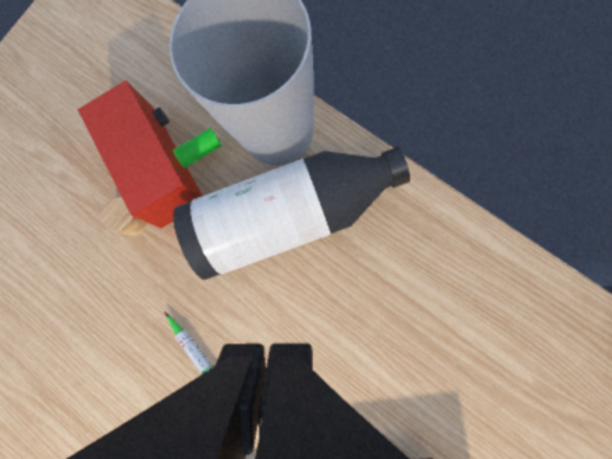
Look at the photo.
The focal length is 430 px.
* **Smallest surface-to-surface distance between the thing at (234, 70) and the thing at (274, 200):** 0.01 m
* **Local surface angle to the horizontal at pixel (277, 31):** 85°
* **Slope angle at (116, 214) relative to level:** 0°
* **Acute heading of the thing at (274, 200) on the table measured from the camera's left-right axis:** 19°
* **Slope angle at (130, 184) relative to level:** 0°
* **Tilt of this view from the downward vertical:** 13°
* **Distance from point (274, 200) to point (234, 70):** 0.11 m
